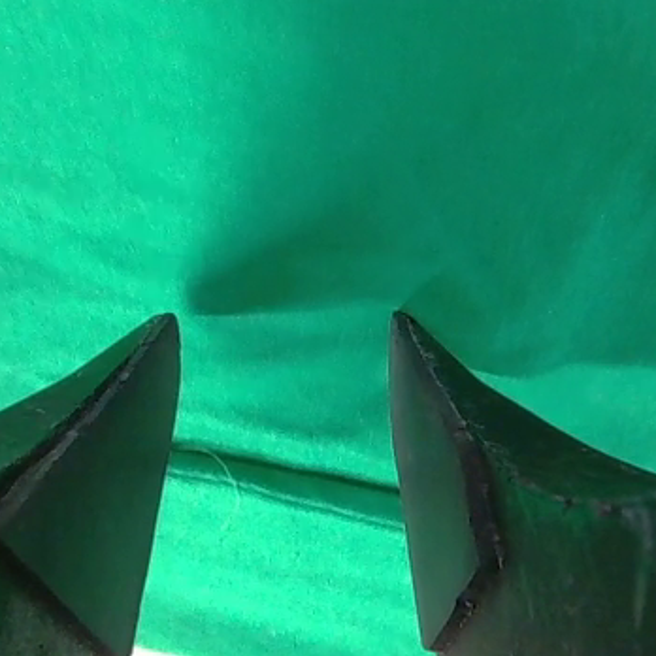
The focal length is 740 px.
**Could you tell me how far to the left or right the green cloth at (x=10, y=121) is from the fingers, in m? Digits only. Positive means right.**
-0.050

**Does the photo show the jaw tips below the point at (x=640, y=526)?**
no

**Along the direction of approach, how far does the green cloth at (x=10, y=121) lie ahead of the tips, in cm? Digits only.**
2.3

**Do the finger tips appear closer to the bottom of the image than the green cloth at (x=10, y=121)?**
yes

